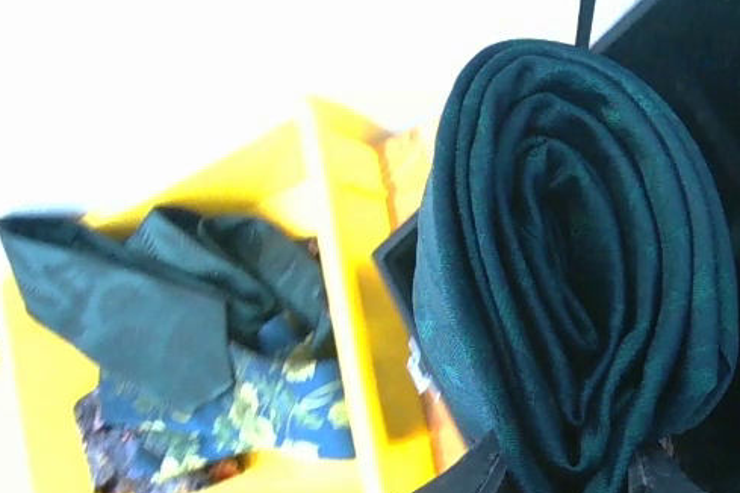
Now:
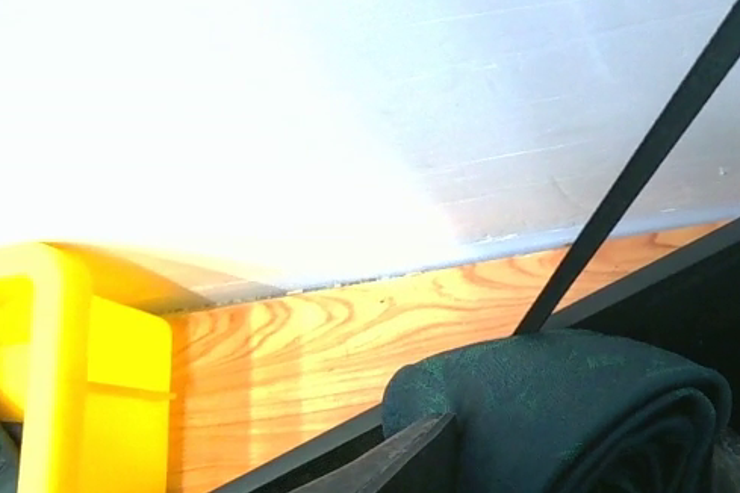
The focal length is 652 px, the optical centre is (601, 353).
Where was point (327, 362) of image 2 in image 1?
hidden
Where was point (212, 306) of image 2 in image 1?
[398, 134]
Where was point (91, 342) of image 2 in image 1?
[336, 158]
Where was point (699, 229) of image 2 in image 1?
out of view
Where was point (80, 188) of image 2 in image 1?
[316, 42]
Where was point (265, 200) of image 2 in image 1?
[417, 27]
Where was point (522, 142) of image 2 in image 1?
out of view
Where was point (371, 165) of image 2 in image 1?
out of view
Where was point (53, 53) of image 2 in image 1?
out of view
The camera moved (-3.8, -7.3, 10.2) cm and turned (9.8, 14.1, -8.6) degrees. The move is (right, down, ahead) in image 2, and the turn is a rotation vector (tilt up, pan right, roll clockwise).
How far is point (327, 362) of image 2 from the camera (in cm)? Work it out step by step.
Same point in image 1: hidden, so can't triangulate
Estimated depth ≈ 25.8 cm
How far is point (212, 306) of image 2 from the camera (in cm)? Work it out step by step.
Same point in image 1: (398, 134)
Lens distortion: small
Without the rotation = (398, 134) rotated by (-9.8, -14.1, 8.6) degrees = (250, 195)
Parallax in y = 195 - 306 = -111 px
Pixels from centre = 195 - 353 = -158 px
Depth = (focal length × move down - pixels from centre × move ahead) / parallax = (652 × (-7.3) - (-158) × 10.2) / (-111) = (-4759.6 - (-1611.6)) / (-111) = -3148 / (-111) = 28.4 cm
